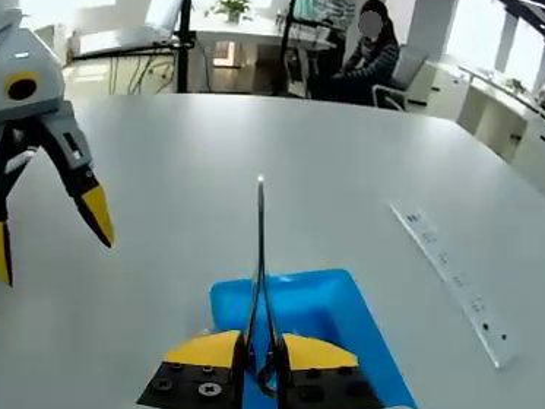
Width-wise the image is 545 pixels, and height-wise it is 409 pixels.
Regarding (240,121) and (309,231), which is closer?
(309,231)

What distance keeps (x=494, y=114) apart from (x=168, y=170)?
3208mm

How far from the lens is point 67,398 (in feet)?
0.548

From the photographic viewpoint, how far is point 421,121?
32.85 inches

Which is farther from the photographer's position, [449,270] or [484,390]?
[449,270]

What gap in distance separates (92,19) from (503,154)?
531.1 centimetres

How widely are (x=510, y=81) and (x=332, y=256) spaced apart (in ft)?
17.866

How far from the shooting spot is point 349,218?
406 mm

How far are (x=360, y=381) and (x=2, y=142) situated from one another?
0.881ft

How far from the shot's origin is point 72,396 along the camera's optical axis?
6.66 inches

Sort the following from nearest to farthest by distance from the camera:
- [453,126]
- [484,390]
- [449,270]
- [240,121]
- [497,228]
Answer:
[484,390] → [449,270] → [497,228] → [240,121] → [453,126]

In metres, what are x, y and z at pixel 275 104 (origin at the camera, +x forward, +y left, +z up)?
(0.719, -0.008, 0.241)

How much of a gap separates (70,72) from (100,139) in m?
3.830

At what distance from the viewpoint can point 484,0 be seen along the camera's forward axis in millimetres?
3375

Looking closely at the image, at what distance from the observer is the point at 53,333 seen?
8.10 inches

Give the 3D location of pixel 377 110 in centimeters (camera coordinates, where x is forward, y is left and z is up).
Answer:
(82.8, -30.6, 27.0)

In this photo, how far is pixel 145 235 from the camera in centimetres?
32.4

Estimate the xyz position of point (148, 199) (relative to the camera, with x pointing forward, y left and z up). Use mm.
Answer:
(373, 158, 6)

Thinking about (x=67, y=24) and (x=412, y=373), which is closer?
(x=412, y=373)

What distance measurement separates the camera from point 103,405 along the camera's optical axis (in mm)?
173

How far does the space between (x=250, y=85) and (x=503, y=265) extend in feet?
9.273

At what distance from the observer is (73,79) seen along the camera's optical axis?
287.9 cm

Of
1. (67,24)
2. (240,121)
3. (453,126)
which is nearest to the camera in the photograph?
(240,121)
